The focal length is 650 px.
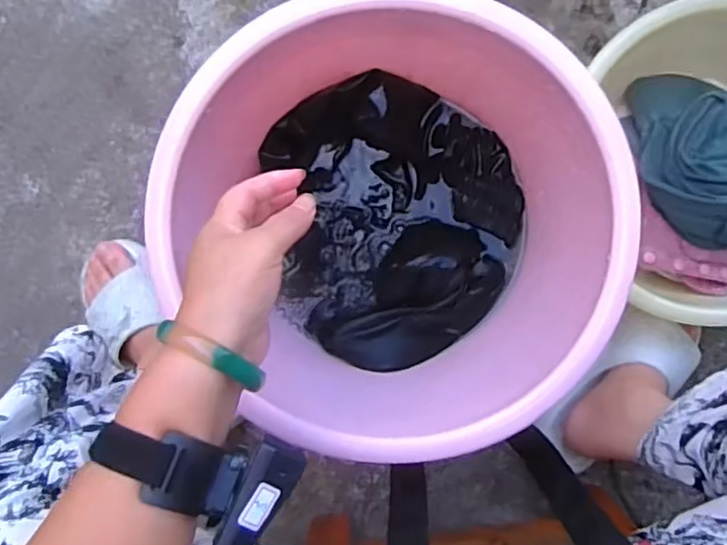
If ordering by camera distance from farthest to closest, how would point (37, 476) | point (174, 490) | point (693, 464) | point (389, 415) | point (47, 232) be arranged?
1. point (47, 232)
2. point (693, 464)
3. point (389, 415)
4. point (37, 476)
5. point (174, 490)

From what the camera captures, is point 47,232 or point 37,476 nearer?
point 37,476

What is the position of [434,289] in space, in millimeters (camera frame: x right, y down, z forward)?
(65, 16, 598)

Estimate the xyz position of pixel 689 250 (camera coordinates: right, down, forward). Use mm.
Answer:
(337, -23, 673)

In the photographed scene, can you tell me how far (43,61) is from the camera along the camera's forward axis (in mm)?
720

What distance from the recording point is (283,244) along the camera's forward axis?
35.6 cm

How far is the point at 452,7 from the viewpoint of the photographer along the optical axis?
430 mm

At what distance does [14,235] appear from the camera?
74.6 centimetres

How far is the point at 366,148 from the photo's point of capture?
60.4 centimetres

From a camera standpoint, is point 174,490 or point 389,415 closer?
point 174,490

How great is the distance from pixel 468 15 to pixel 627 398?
1.402 ft

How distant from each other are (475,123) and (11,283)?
0.552 metres

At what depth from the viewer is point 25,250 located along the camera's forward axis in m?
0.748

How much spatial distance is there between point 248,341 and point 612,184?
0.876ft

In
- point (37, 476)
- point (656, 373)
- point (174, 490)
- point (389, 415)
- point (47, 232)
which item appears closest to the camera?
point (174, 490)

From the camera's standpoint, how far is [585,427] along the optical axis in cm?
68.4

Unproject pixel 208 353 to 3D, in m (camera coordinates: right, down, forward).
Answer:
(-0.078, 0.041, 0.328)

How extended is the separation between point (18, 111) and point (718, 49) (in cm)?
83.1

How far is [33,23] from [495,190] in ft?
1.766

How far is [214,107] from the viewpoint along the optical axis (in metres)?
0.450

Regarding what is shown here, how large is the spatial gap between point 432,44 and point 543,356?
0.252 meters

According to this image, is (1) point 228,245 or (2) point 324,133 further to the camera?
(2) point 324,133

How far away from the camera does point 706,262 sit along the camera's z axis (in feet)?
2.206
